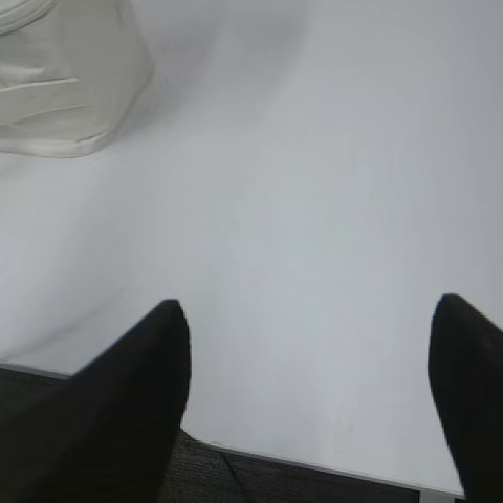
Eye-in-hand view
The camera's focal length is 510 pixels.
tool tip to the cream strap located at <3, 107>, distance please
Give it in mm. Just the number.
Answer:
346
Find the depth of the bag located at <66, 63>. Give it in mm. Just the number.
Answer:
339
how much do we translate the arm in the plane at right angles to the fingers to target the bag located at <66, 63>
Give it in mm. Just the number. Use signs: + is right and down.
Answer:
-155, -34
